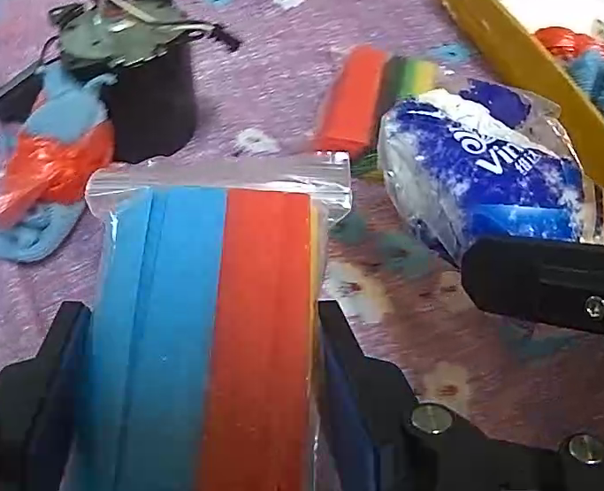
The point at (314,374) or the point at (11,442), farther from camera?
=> The point at (314,374)
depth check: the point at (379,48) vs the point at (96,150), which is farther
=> The point at (379,48)
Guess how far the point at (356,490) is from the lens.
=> About 85 millimeters
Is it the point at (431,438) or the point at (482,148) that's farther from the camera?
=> The point at (482,148)
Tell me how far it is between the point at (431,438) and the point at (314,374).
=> About 34 millimeters
